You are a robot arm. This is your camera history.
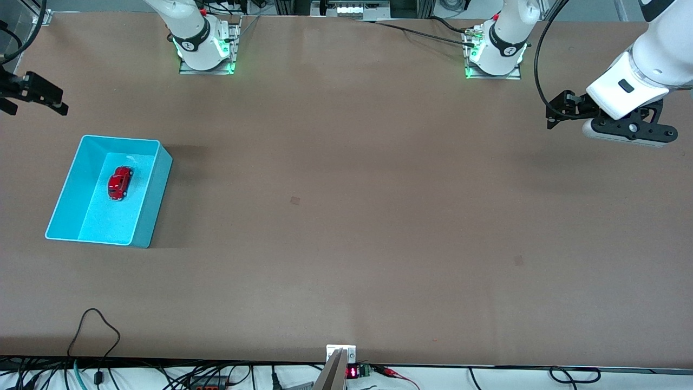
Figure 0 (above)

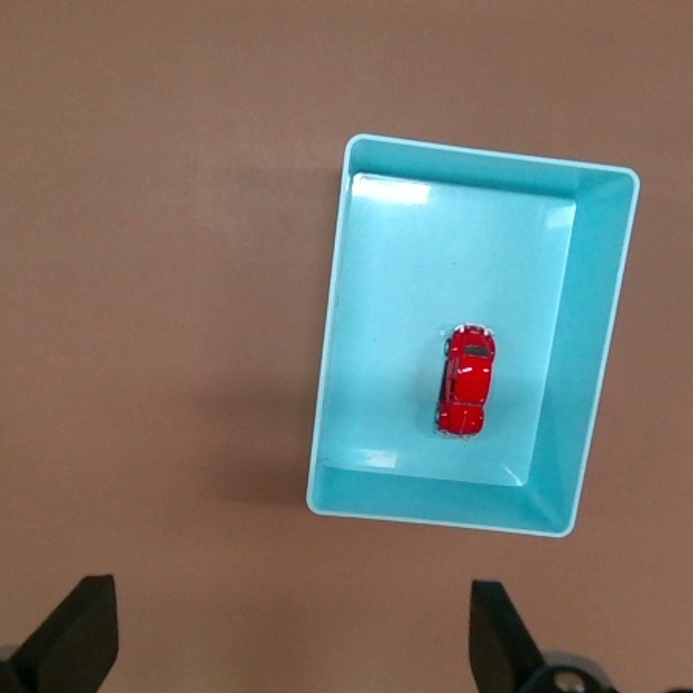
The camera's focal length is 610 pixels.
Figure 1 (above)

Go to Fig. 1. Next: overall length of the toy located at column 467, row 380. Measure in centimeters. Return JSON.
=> {"result_cm": 10.8}
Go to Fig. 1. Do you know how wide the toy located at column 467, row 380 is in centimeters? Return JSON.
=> {"result_cm": 4.6}
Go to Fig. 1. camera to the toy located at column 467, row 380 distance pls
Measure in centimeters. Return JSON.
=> {"result_cm": 57.5}
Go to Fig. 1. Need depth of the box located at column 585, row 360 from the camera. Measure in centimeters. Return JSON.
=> {"result_cm": 53.3}
